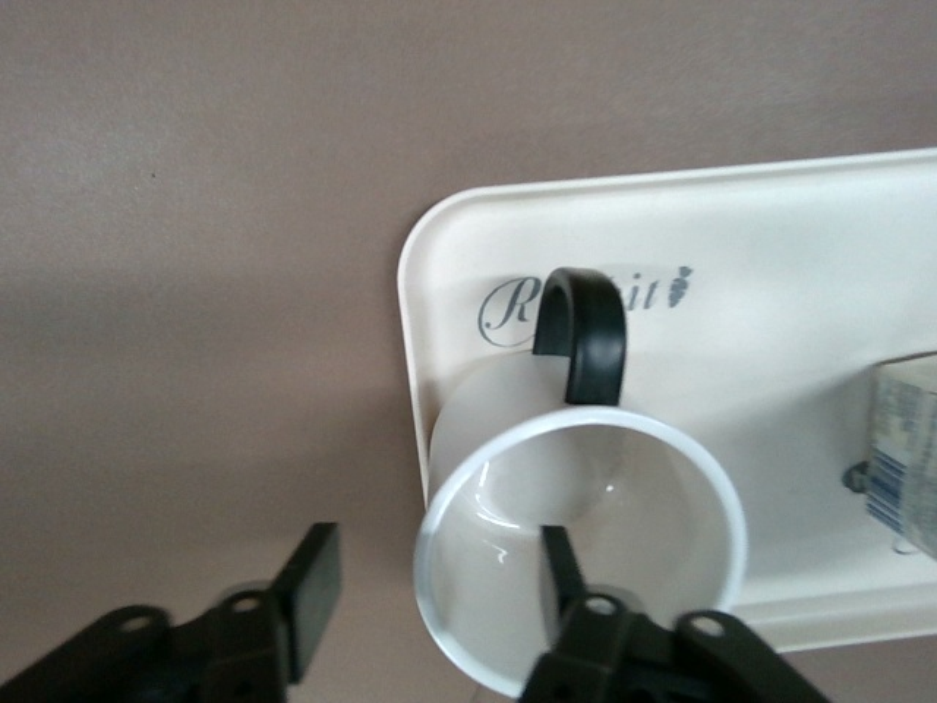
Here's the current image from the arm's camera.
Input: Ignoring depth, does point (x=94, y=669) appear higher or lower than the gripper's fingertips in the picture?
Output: lower
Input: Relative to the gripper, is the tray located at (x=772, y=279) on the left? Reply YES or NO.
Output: NO
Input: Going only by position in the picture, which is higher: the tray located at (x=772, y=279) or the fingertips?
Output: the tray located at (x=772, y=279)
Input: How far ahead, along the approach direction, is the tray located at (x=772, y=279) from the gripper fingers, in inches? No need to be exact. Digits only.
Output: 3
